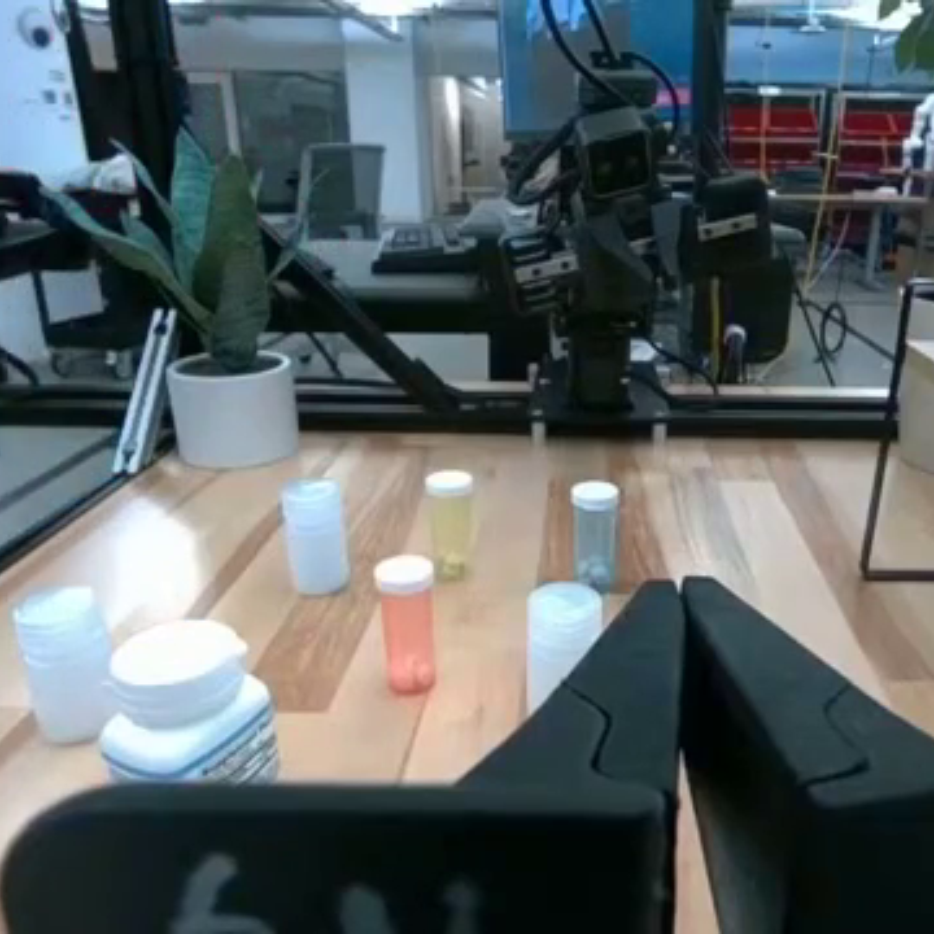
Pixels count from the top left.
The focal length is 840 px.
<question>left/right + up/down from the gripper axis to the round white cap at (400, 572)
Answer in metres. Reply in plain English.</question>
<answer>To center the round white cap at (400, 572) on the tool axis, the gripper moves 0.098 metres to the left and 0.117 metres down.</answer>
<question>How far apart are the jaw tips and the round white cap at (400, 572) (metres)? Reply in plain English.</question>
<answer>From the fingertips, the distance to the round white cap at (400, 572) comes to 0.285 metres.</answer>
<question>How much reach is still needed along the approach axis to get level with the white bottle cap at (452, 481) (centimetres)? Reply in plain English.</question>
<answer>In the pointing direction, the distance still to close between the jaws and the white bottle cap at (452, 481) is 35.8 centimetres.</answer>
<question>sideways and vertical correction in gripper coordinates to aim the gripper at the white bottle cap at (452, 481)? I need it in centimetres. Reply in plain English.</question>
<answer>To line the gripper up with the white bottle cap at (452, 481) in its own frame, it should move 9.4 centimetres to the left and 11.9 centimetres down.</answer>
